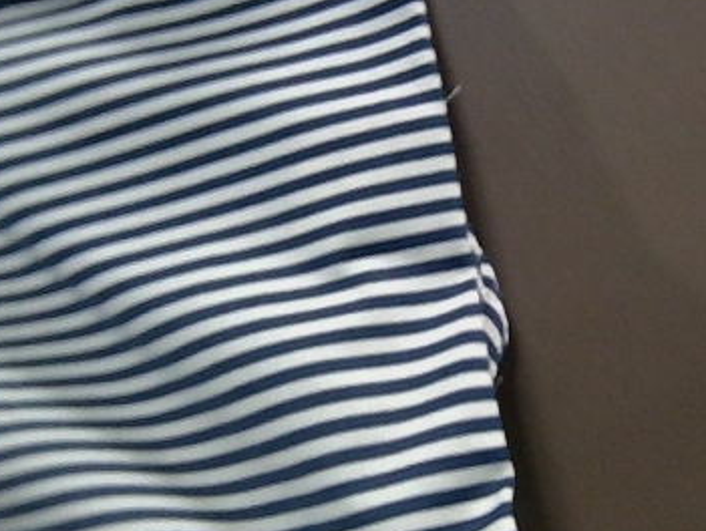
Depth to the surface at (77, 256), please. Use a full sentence.
Answer: The surface at (77, 256) sits 24 cm from the camera.
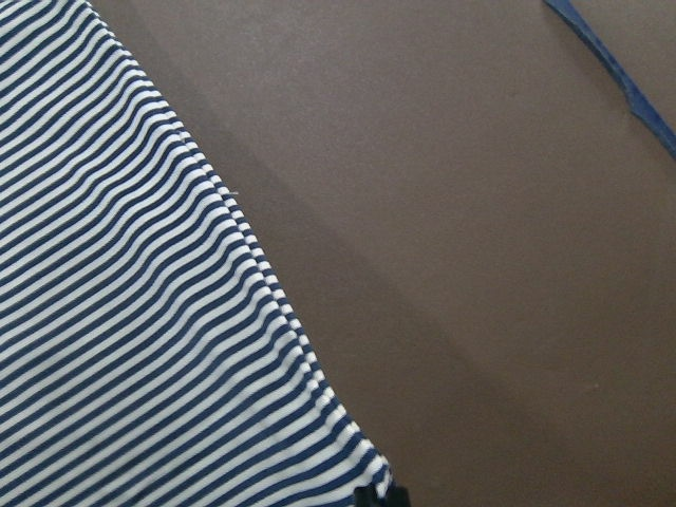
Depth to the surface at (120, 256), please. Use a full sentence.
Answer: The surface at (120, 256) sits 19 cm from the camera.
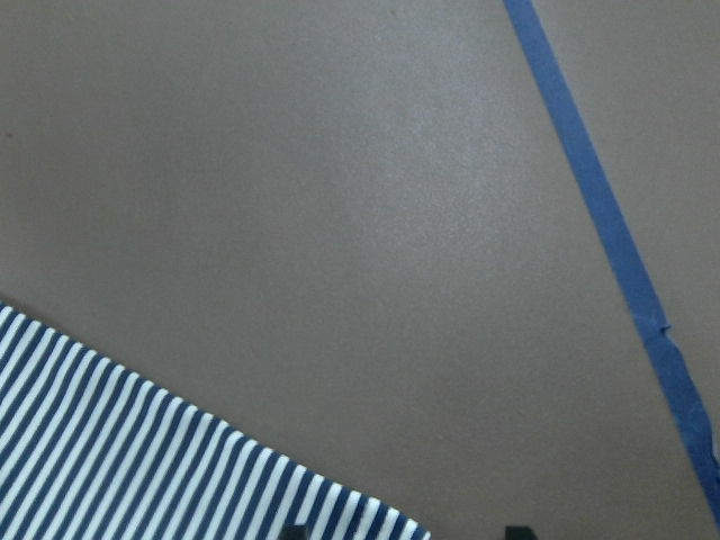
Depth to the surface at (64, 511), please. Use a full sentence.
Answer: The surface at (64, 511) sits 18 cm from the camera.
